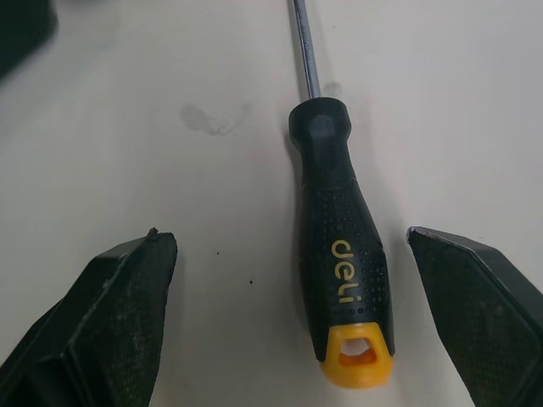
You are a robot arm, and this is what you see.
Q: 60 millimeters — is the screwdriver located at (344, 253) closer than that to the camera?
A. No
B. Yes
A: A.
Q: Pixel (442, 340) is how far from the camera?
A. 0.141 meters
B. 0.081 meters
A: B.
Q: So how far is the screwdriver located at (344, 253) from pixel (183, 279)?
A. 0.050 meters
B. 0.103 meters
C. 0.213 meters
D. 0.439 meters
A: A.
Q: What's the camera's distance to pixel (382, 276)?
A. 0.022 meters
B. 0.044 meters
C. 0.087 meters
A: C.
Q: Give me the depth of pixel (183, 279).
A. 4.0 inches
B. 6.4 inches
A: A.
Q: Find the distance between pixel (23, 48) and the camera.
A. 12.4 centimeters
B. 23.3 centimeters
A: A.
